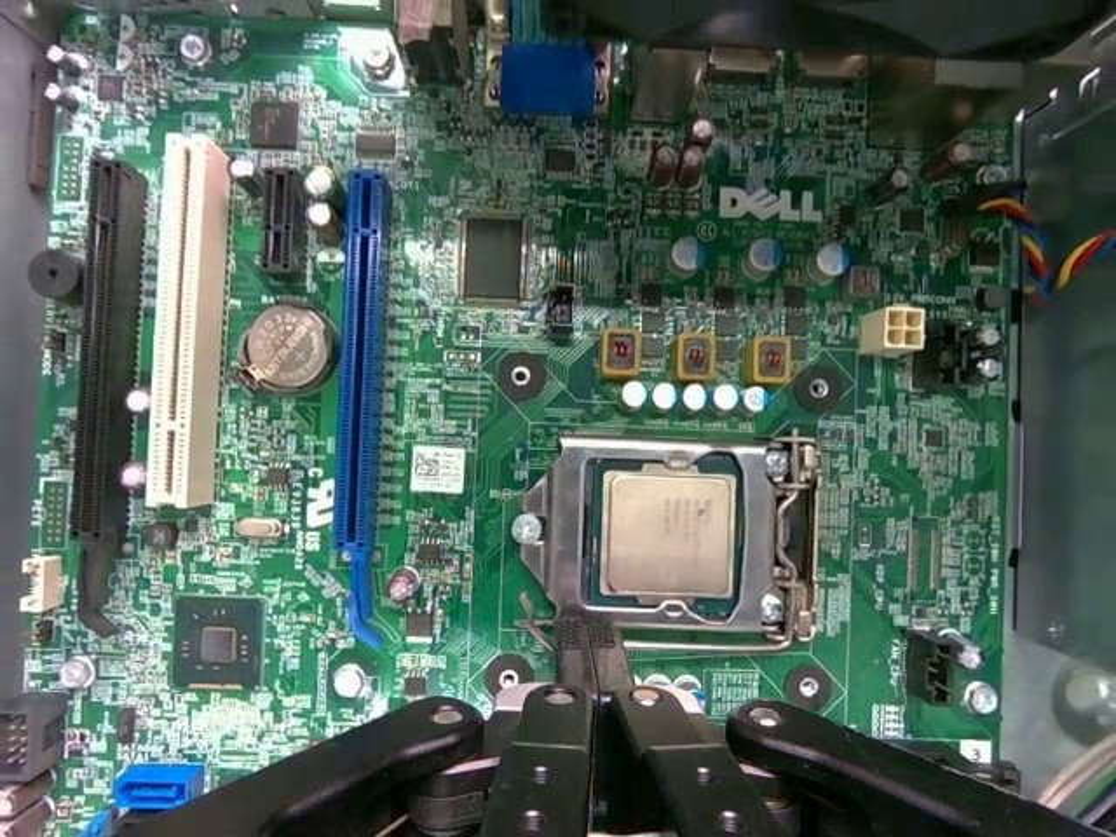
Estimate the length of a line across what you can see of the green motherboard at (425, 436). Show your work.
Real size ~ 24.8 cm
Opposite edges: (41, 422), (1008, 458)
Size in pixels = sqrt((1008 - 41)**2 + (458 - 422)**2) = 968 px
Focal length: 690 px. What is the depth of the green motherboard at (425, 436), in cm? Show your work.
Distance from the camera = focal length * real size / size in pixels = 690 * 24.8 / 968 = 17.7 cm
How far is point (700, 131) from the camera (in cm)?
16.6
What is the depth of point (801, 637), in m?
0.172
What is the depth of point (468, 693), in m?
0.173
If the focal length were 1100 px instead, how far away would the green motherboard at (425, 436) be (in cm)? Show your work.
Distance from the camera = focal length * real size / size in pixels = 1100 * 24.8 / 968 = 28.2 cm
